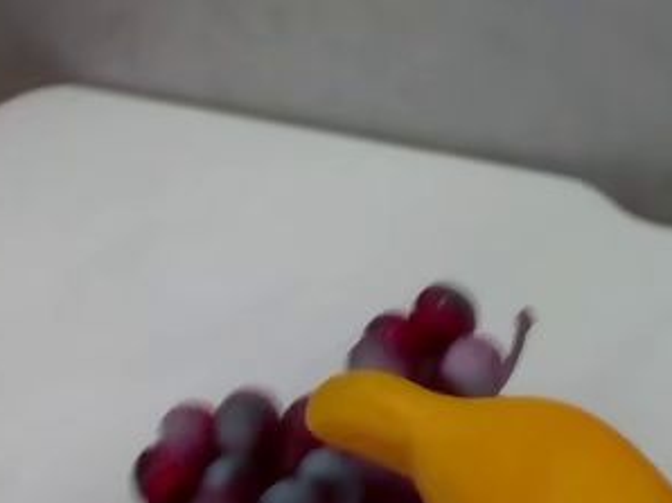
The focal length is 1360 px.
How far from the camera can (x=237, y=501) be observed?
345 millimetres

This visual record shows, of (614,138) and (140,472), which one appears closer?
(140,472)

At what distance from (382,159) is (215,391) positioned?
0.656ft

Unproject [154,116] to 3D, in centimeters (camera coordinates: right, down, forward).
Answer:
(-10.5, -7.8, 78.3)

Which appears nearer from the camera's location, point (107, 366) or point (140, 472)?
point (140, 472)

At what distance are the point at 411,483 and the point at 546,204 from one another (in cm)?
26.0

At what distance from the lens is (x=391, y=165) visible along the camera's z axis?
2.168ft

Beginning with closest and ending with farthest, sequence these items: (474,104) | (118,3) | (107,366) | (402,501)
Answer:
(402,501)
(107,366)
(474,104)
(118,3)

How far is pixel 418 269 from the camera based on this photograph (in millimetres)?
564

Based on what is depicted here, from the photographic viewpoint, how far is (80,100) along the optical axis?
831mm

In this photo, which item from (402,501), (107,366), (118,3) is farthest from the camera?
(118,3)

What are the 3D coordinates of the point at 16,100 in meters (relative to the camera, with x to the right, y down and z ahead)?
(-0.200, -0.095, 0.848)

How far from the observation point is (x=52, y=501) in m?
0.461

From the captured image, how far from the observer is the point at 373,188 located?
0.641m

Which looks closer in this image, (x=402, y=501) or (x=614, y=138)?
(x=402, y=501)

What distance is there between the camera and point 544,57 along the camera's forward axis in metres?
0.592

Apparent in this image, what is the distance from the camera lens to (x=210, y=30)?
0.743 metres

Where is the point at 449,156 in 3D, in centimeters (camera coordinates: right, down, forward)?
(5.5, -4.6, 65.6)

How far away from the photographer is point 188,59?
77.1 centimetres

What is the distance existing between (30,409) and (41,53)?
16.32 inches

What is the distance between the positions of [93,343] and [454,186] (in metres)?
0.183

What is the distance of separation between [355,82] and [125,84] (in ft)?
0.660

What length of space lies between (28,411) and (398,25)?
10.07 inches
